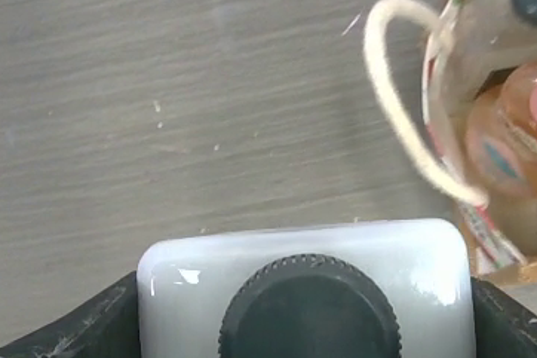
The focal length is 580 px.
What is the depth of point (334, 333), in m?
0.114
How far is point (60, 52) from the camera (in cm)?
53.2
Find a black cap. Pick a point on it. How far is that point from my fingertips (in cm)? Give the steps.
Where the fingertips would meet: pixel (307, 291), depth ≈ 14.9 cm
Black cap: pixel (310, 342), depth ≈ 11.4 cm
Ahead = object depth - fingertip depth = 11.4 - 14.9 = -3.5 cm
Right of the fingertips ≈ 0.1 cm
Down from the fingertips ≈ 0.6 cm
Total distance = sqrt(ahead^2 + right^2 + down^2) = sqrt((-3.5)^2 + 0.1^2 + 0.6^2) = 3.6 cm
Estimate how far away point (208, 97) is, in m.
0.515
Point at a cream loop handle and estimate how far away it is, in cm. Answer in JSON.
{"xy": [380, 77], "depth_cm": 25.4}
